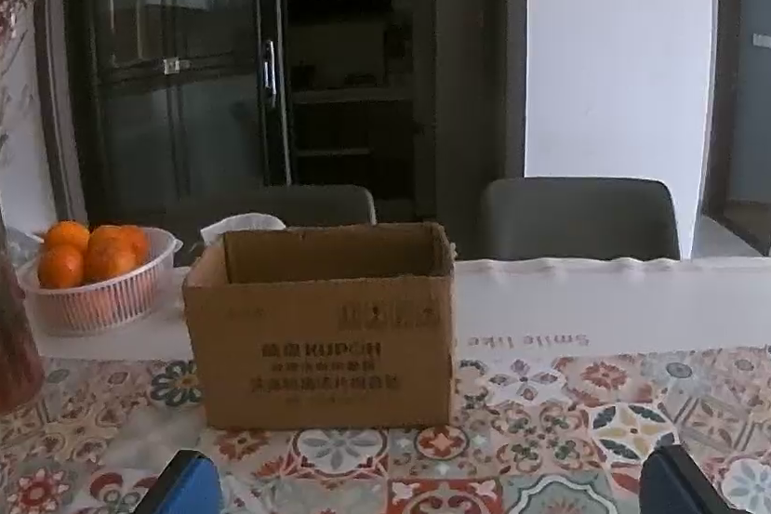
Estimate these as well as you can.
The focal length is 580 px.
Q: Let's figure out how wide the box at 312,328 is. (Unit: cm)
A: 22.7
